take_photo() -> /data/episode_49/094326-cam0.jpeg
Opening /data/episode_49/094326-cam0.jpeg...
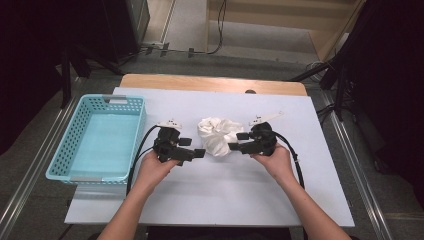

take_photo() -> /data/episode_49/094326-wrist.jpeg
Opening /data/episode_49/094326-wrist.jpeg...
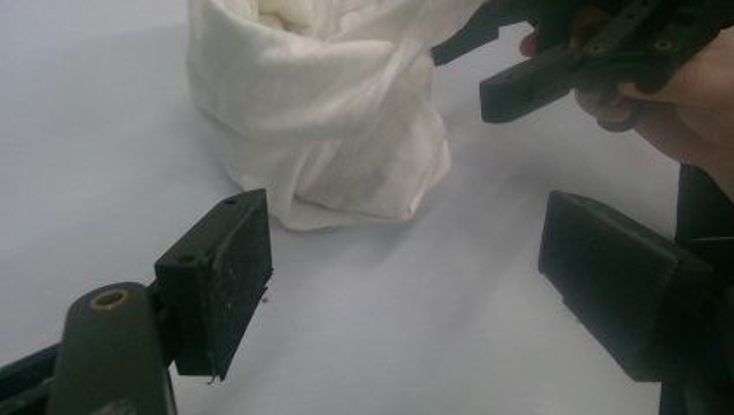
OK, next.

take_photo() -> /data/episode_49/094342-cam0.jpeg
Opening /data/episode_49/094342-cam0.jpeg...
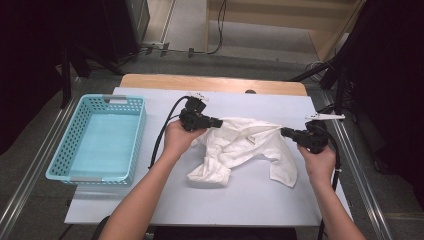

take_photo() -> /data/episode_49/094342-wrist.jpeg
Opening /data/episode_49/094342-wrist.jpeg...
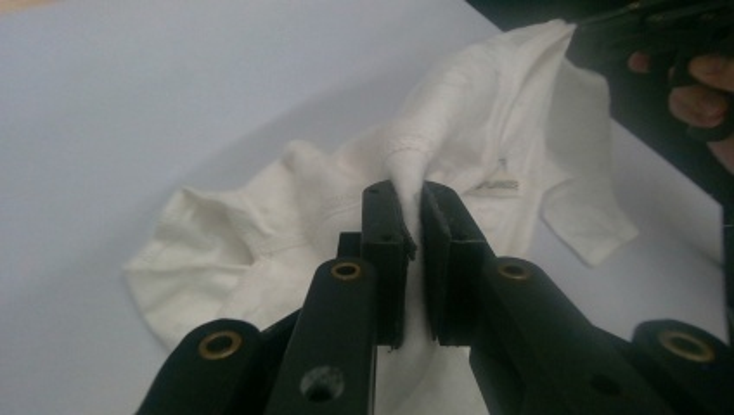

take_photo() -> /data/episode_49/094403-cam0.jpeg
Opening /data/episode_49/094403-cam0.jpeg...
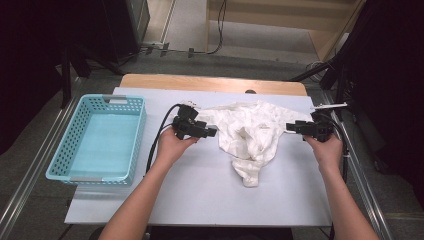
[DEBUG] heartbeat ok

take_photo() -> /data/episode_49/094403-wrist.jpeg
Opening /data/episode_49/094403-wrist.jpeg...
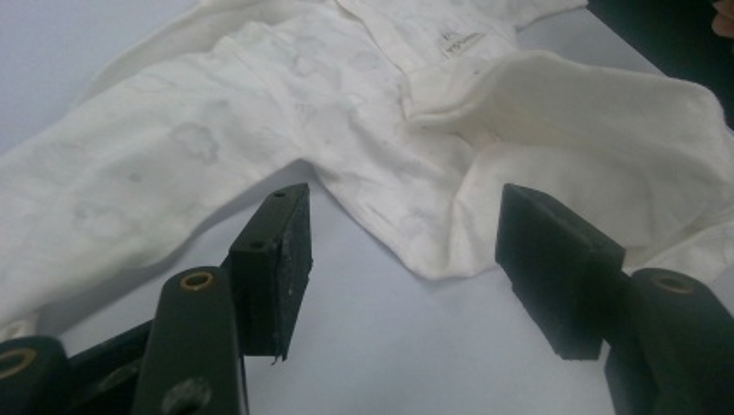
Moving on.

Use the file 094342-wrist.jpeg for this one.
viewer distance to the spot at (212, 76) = 22.8 cm
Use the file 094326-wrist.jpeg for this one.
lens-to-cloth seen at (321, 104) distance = 13.7 cm
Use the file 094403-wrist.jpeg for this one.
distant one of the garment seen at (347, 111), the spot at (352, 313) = the garment seen at (347, 111)
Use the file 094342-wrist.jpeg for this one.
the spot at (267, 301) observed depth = 16.8 cm
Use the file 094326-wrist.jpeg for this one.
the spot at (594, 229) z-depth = 7.1 cm
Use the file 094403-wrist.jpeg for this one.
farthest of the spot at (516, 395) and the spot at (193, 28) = the spot at (193, 28)
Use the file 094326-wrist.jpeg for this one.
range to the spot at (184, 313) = 6.8 cm
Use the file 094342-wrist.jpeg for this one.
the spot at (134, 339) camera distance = 14.8 cm
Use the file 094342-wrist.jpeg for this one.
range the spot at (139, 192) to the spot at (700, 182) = 52.9 cm
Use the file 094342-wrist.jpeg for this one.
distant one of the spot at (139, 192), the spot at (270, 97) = the spot at (270, 97)
